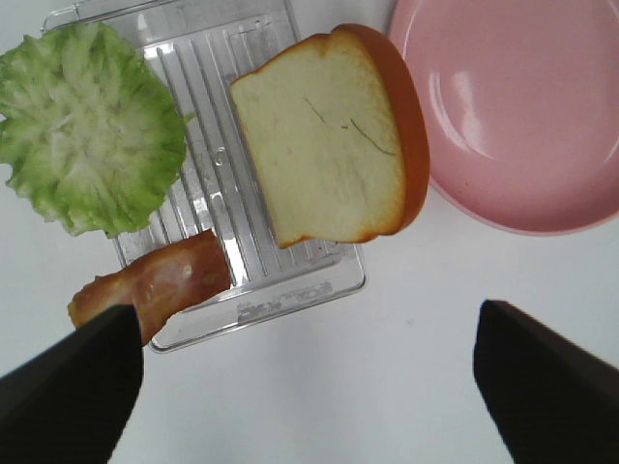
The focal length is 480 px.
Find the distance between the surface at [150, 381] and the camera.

32.5 centimeters.

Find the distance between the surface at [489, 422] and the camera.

34.6 centimeters.

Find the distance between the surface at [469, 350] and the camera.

34.0 centimeters.

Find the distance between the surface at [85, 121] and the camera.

26.1 centimeters.

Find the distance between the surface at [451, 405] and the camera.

34.2 centimeters.

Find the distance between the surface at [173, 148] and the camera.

30.7 centimeters.

